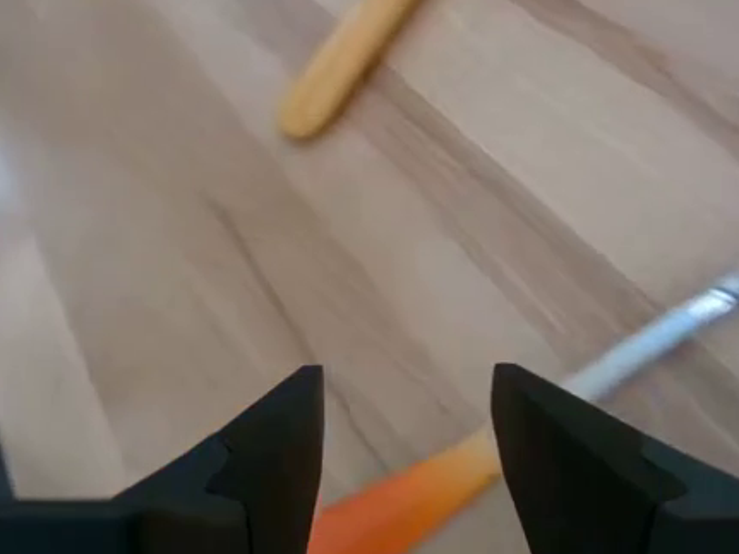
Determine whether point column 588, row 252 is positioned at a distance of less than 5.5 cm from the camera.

nope

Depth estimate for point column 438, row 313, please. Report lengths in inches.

~6 in

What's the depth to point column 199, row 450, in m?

~0.07 m

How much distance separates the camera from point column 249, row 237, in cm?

~18 cm

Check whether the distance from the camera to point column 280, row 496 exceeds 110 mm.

nope

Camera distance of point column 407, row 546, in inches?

~5 in

